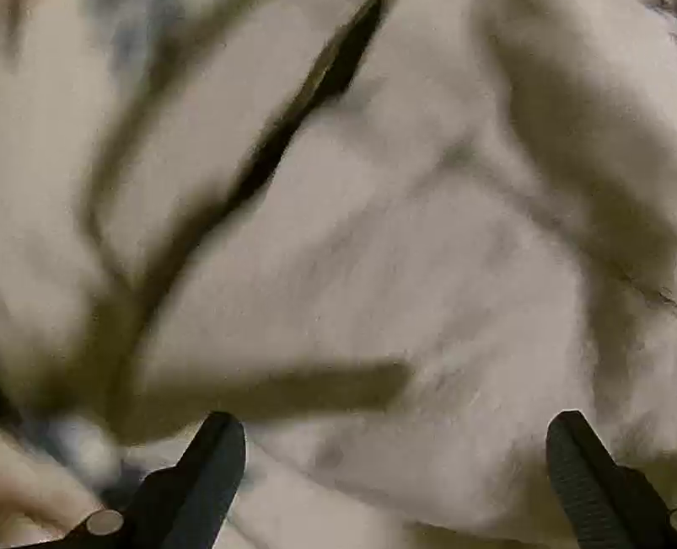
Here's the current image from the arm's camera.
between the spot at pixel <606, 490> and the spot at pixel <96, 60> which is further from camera The spot at pixel <96, 60>.
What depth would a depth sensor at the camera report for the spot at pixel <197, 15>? ~20.9 centimetres.
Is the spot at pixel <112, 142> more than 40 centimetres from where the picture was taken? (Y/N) N.
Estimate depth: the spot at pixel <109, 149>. ~20.2 centimetres.
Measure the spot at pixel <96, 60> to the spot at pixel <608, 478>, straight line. ~23.7 centimetres.
